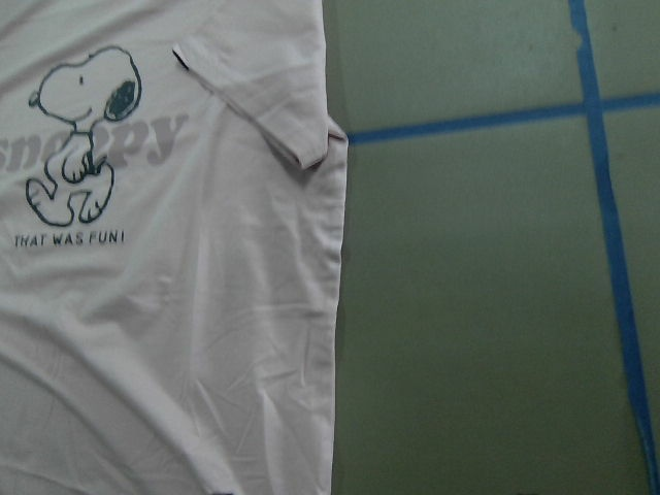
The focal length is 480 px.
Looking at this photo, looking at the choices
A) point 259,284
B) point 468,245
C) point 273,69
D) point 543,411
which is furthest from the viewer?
point 273,69

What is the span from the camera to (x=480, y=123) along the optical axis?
13.18 inches

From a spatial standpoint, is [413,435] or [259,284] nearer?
[413,435]

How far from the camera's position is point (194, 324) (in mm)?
354

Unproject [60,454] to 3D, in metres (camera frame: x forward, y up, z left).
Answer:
(0.361, -0.159, 0.206)

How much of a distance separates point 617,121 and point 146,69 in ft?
1.217

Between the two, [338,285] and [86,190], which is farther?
[86,190]

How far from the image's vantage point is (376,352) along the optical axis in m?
0.321

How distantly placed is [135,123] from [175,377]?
21.6 centimetres

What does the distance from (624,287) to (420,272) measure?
4.87 inches

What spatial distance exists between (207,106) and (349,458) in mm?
289

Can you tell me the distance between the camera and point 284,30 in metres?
0.391

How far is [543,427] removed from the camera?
287mm

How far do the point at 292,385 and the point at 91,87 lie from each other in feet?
1.049

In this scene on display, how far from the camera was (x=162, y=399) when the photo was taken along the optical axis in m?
0.349

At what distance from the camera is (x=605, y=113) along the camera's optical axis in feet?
1.033

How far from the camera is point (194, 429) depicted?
338mm

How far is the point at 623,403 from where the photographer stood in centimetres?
27.9

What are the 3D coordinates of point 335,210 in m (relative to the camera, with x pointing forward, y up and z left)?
(0.349, 0.026, -0.003)

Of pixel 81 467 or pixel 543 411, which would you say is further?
pixel 81 467

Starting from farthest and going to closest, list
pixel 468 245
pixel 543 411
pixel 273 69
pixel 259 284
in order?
1. pixel 273 69
2. pixel 259 284
3. pixel 468 245
4. pixel 543 411

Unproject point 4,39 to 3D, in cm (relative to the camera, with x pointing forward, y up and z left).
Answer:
(46.9, 20.4, 32.4)

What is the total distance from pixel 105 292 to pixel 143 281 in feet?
0.115
